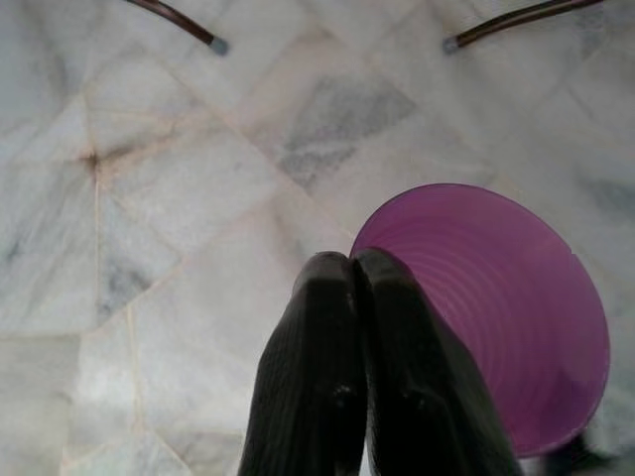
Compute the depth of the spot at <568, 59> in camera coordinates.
782 millimeters
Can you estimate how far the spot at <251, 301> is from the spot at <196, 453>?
258 millimeters
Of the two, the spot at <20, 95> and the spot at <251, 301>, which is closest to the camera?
the spot at <251, 301>
